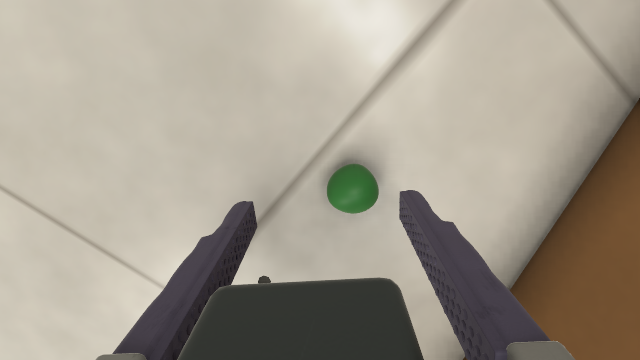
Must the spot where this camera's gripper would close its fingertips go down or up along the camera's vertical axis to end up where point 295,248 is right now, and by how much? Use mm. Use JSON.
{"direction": "down", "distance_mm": 40}

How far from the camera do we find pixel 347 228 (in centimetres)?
23.9

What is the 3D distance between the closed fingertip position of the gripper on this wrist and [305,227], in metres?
0.077

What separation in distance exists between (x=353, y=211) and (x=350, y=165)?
3.2 cm

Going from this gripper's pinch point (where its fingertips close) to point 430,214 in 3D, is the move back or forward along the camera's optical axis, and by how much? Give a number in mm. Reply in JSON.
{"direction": "back", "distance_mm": 35}

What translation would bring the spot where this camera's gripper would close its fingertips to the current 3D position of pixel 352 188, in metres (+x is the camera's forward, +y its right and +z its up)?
(0.023, 0.017, 0.011)

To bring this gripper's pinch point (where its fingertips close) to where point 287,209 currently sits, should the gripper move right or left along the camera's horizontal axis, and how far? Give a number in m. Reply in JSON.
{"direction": "left", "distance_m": 0.029}

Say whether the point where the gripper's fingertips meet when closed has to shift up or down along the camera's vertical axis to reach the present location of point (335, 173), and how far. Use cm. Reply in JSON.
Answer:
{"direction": "up", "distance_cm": 2.1}

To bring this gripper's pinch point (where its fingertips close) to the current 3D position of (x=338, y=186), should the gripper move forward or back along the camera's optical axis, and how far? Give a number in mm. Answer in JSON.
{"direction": "forward", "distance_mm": 28}

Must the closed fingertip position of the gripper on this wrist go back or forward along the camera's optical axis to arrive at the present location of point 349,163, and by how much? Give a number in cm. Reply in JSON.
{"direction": "forward", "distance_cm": 5.3}

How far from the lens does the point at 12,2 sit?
0.189 m

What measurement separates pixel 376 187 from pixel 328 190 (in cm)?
3.2

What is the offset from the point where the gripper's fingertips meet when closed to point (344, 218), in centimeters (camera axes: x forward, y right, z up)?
(6.8, 1.6, -1.4)

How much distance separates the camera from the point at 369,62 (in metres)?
0.196

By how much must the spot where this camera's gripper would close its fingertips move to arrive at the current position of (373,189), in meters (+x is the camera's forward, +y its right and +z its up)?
(0.028, 0.032, 0.010)

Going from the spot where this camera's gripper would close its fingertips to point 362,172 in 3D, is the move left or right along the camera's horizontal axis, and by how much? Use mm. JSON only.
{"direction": "right", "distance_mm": 25}

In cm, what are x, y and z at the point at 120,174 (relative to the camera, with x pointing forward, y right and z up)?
(22.8, -15.3, 0.4)

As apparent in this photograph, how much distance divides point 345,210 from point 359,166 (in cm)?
3.2

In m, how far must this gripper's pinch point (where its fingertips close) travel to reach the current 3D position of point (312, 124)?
0.071

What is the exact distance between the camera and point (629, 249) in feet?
0.581
